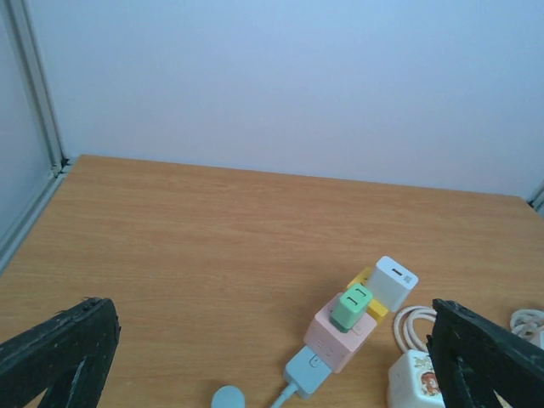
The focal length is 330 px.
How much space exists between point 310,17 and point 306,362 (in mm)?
539

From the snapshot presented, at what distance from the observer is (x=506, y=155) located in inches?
31.41

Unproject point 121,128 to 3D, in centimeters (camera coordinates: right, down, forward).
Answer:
(-30.2, -14.9, 67.8)

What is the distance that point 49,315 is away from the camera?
1.410 ft

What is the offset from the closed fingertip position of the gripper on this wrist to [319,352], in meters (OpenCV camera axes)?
(0.062, 0.155, 0.320)

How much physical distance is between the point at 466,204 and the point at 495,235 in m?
0.105

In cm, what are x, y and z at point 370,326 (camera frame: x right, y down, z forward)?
(12.2, 15.1, 39.9)

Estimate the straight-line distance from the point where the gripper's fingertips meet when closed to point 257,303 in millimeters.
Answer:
420

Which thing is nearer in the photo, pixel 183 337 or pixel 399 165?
pixel 183 337

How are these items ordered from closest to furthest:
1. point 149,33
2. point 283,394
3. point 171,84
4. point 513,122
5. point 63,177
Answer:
point 283,394, point 149,33, point 171,84, point 63,177, point 513,122

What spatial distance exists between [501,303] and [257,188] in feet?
1.636

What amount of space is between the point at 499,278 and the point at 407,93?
0.402m

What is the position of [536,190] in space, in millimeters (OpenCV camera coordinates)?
(720, -29, 886)

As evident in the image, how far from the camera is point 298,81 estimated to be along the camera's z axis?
2.098 feet

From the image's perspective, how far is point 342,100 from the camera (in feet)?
2.205

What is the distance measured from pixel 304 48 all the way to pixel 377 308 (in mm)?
456

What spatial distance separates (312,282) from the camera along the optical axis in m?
0.544

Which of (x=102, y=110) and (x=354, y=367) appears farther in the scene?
(x=102, y=110)

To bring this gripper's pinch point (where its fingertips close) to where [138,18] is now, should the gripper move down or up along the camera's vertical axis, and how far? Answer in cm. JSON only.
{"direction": "up", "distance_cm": 33.8}

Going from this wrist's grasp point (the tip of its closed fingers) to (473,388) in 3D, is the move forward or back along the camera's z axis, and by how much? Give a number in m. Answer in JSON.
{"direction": "back", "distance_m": 0.017}

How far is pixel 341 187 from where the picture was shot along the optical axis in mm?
772

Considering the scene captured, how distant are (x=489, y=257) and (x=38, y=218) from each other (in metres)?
0.845

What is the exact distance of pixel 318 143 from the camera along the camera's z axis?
735mm

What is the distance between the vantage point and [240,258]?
0.559 m

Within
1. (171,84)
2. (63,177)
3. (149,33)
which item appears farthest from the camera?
(63,177)

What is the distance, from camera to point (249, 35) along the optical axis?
577mm

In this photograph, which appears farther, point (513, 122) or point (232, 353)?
point (513, 122)
